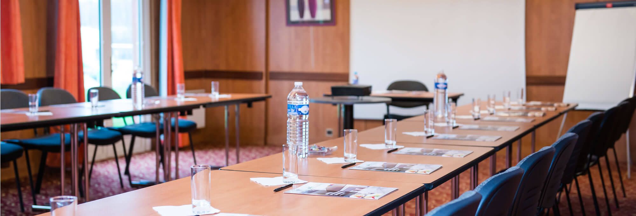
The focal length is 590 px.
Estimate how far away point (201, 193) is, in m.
1.548
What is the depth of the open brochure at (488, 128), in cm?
354.3
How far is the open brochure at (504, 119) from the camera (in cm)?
404.7
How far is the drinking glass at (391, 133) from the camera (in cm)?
269.1
